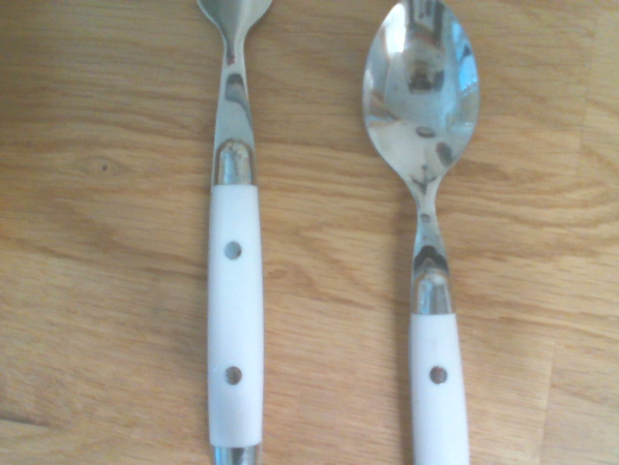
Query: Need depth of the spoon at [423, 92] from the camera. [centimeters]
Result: 16.7 cm
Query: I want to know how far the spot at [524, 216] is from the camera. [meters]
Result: 0.182 m
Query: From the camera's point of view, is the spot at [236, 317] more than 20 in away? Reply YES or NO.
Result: NO
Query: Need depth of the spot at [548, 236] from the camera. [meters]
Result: 0.181 m
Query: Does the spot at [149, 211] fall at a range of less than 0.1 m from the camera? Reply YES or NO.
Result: NO
